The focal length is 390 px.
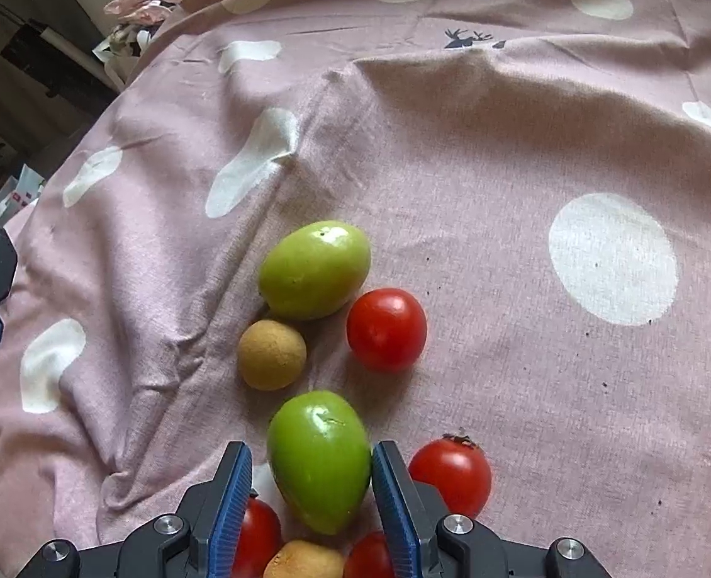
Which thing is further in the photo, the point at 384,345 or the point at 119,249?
the point at 119,249

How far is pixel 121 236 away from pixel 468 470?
0.21m

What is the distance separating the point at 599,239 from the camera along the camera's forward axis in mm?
152

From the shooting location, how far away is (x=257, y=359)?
0.14 meters

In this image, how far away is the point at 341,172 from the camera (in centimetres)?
18.9

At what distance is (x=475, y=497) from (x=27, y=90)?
2.07 m

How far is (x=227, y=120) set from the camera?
0.813 ft

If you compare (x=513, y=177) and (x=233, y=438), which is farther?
(x=513, y=177)

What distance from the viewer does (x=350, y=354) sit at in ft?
0.49

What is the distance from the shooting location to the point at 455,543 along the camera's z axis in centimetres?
6.6

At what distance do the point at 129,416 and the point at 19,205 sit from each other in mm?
859

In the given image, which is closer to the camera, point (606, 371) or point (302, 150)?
point (606, 371)

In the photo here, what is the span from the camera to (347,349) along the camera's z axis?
152 millimetres

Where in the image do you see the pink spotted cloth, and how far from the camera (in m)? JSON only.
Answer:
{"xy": [532, 129], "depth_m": 0.177}

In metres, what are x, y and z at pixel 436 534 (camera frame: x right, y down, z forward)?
(0.019, 0.052, 0.071)

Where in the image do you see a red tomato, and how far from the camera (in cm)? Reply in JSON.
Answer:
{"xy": [386, 328], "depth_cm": 13.0}

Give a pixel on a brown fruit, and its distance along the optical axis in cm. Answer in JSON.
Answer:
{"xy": [304, 576], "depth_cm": 9.2}

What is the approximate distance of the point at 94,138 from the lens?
315 mm

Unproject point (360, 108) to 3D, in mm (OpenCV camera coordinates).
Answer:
(5, -99, 197)

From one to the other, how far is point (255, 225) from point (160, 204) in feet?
0.35
